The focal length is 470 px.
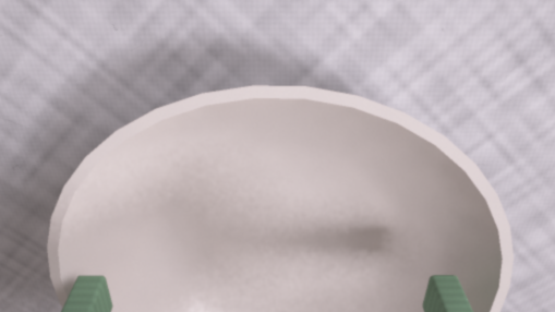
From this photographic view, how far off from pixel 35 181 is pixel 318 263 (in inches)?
4.03

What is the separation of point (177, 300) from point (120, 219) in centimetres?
4.4

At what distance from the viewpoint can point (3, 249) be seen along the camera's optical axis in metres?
0.17

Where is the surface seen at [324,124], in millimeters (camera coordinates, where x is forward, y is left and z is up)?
(130, -13, 9)

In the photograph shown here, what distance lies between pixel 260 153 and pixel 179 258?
0.05 meters

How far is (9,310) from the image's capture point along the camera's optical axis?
19.2 cm

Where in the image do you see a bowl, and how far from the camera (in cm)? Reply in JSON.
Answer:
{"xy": [278, 229], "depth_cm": 16.1}

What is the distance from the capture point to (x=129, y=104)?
14.2 centimetres

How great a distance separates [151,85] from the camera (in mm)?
138

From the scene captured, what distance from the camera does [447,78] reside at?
135 millimetres

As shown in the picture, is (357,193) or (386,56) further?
(357,193)

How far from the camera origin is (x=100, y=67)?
0.445 feet

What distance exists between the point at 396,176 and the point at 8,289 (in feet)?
0.52

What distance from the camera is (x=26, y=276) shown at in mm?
182

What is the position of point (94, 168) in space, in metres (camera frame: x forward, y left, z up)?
(0.117, 0.046, -0.003)

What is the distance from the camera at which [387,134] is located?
4.83 inches
